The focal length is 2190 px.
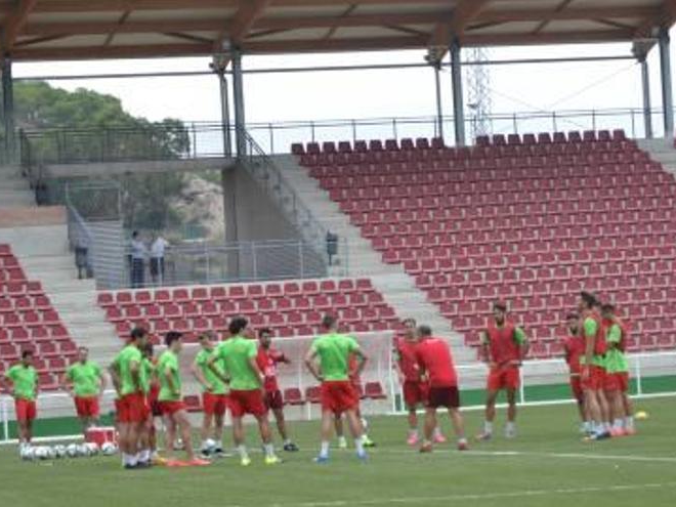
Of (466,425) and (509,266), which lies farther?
(509,266)

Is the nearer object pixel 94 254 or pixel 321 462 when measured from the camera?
pixel 321 462

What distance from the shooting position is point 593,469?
74.8 ft

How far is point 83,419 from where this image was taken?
3563 cm

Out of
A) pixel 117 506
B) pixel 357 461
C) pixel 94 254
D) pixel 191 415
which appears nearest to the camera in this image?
pixel 117 506

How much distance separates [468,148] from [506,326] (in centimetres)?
2779

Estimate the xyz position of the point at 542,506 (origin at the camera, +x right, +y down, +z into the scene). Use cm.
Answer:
(176, 218, 1886)

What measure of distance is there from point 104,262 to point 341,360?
26.1 metres

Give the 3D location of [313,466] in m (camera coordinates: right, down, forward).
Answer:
(-0.29, 2.54, 26.10)

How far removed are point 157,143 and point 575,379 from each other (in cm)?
2733

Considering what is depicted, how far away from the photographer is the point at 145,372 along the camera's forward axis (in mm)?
27872

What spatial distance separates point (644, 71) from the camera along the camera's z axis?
198 ft

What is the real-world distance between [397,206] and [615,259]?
5.77m

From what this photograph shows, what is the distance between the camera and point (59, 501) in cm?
2235

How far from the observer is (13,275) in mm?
50034

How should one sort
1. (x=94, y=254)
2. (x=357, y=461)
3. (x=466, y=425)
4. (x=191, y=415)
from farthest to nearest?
(x=94, y=254) > (x=191, y=415) > (x=466, y=425) > (x=357, y=461)

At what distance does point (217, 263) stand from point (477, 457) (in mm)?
27693

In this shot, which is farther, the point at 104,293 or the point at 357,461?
the point at 104,293

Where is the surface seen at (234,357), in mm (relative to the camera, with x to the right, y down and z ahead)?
(-1322, 1328, 27885)

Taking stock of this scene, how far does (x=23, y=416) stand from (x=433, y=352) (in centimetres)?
1007

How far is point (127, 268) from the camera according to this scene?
53.1 metres

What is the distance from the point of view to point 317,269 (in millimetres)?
53172

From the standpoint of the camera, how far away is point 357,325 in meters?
50.0
